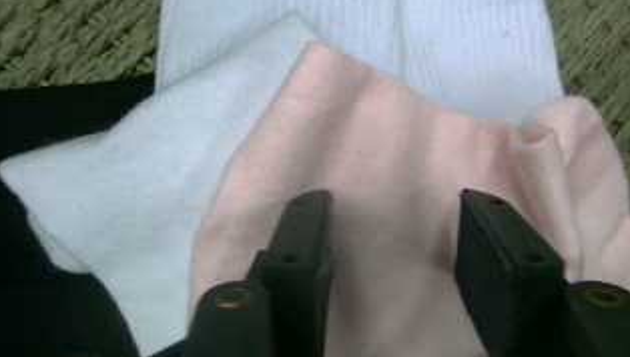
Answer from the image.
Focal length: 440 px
Along the viewing direction, how far away is the pink sock at [400, 155] in centimetres? Digits only.
=> 10.4
Between the surface at [572, 17] and the surface at [179, 211], which is further from where the shot was taken?
=> surface at [572, 17]
How far does the surface at [67, 273] lie from the point of view of this shot in centimetres? Digits only.
=> 11.7
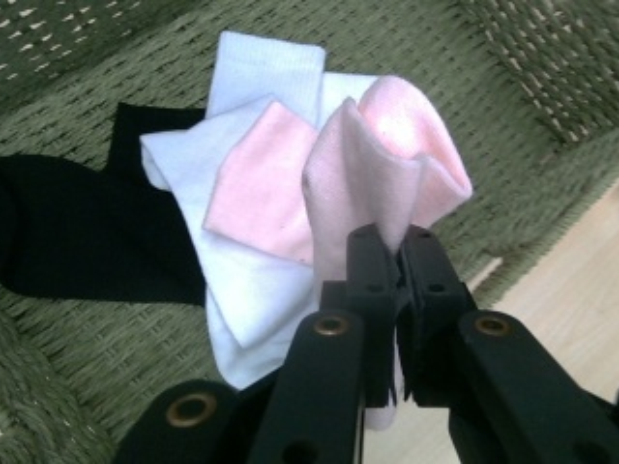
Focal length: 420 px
Along the viewing direction, how far away is the white sock at [229, 281] in centimetres? Digits only.
=> 23.8
Between the black sock at [64, 227] and the pink sock at [378, 165], which is further from where the shot was taken?
=> black sock
How far does the surface at [287, 221] lie from the point of view of this shot in centimetres? Digits only.
=> 24.3
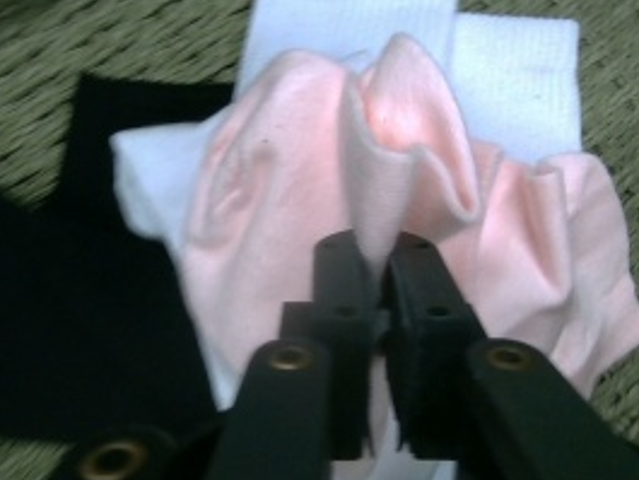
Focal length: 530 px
Along the viewing direction, how far away is the surface at [444, 153] in centimetres? Digits only.
=> 11.5
Between the pink sock at [389, 194] and the surface at [184, 30], which is further from where the shot was taken?
=> surface at [184, 30]
How far does the surface at [191, 165] lie from the point of view of this shot in centimetres? Digits only.
=> 15.4
